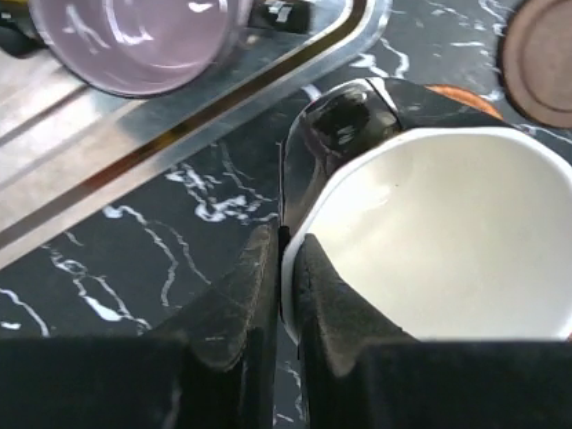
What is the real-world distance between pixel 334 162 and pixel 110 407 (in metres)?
0.106

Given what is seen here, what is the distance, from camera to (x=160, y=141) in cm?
32.8

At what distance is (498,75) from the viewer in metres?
0.320

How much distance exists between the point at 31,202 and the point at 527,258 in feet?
0.971

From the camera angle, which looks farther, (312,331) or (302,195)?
(302,195)

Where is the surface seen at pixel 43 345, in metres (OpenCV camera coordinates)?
(-0.015, 0.008, 0.035)

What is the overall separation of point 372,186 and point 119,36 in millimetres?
196

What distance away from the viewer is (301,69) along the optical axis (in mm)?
311

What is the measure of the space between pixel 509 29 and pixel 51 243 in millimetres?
312

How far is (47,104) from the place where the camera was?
1.053 ft

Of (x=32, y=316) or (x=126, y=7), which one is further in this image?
(x=32, y=316)

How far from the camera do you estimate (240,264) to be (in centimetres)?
11.6

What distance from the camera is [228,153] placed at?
0.334 meters

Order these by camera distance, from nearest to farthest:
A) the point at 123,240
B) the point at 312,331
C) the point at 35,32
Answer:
the point at 312,331 → the point at 35,32 → the point at 123,240

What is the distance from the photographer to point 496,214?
15.8 cm

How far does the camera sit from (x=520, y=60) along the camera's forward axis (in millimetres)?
311

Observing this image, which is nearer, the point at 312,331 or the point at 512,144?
the point at 312,331

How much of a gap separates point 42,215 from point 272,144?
0.493 ft

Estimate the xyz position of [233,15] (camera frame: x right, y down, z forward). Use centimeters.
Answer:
(-2.3, -8.6, 22.8)

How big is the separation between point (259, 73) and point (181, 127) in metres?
0.058

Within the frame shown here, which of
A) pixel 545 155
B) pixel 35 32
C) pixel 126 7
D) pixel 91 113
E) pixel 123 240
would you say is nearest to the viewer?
pixel 545 155

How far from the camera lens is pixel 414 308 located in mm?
170

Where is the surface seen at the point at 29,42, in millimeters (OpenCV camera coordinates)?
(-120, -80, 247)
